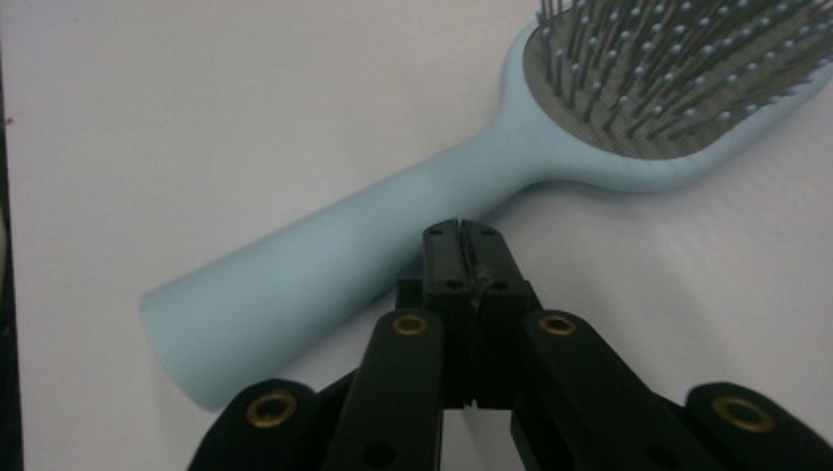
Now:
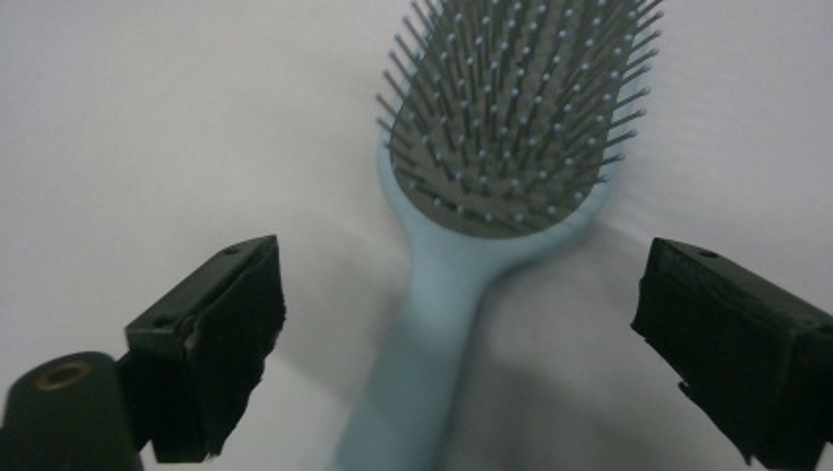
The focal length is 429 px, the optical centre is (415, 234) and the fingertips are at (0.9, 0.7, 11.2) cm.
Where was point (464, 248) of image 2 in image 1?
[545, 129]
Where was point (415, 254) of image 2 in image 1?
[499, 115]
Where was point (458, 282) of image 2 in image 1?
[524, 150]
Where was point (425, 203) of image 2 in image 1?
[536, 80]
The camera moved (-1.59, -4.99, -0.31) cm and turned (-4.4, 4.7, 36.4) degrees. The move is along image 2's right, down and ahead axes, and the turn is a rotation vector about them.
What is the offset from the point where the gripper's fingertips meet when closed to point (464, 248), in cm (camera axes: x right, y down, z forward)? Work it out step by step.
Same point in image 1: (545, 129)
Lens distortion: small
Without the rotation = (545, 129) rotated by (4.4, -4.7, -36.4) degrees = (414, 50)
Disparity in y = 50 − 248 = -198 px
Pixels from centre = 50 − 234 = -184 px
Depth = (focal length × move down − pixels from centre × move ahead) / disparity = (429 × (-4.99) − (-184) × (-0.31)) / (-198) = (-2140.71 − 57.04) / (-198) = -2197.75 / (-198) = 11.1 cm
Right of the camera = (x − centre x) × depth / focal length = (464 − 415) × 11.1 / 429 = 1.3 cm
Down from the camera = (y − centre y) × depth / focal length = (248 − 234) × 11.1 / 429 = 0.4 cm
Offset = (right, down, depth) − fingertips = (1.3, 0.4, 11.1) − (0.9, 0.7, 11.2) = (0.4, -0.3, -0.1) cm
If I closed now, would that point be between the fingertips? yes
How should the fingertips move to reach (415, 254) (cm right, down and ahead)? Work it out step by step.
Same point in image 1: (499, 115)
Lens distortion: small
Without the rotation = (499, 115) rotated by (4.4, -4.7, -36.4) degrees = (368, 65)
Disparity in y = 65 − 254 = -189 px
Pixels from centre = 65 − 234 = -169 px
Depth = (focal length × move down − pixels from centre × move ahead) / disparity = (429 × (-4.99) − (-169) × (-0.31)) / (-189) = (-2140.71 − 52.39) / (-189) = -2193.1 / (-189) = 11.6 cm
Right of the camera = (x − centre x) × depth / focal length = (415 − 415) × 11.6 / 429 = 0.0 cm
Down from the camera = (y − centre y) × depth / focal length = (254 − 234) × 11.6 / 429 = 0.5 cm
Offset = (right, down, depth) − fingertips = (0.0, 0.5, 11.6) − (0.9, 0.7, 11.2) = (-0.9, -0.2, 0.4) cm
If I closed now, would that point be between the fingertips? yes
